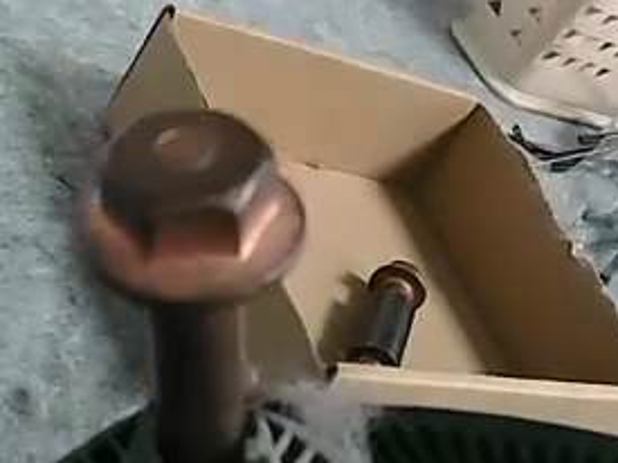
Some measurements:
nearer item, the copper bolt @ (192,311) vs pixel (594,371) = copper bolt @ (192,311)
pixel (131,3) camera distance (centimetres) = 38.3
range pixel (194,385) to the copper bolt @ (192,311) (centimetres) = 1.0
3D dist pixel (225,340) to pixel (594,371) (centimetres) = 25.9
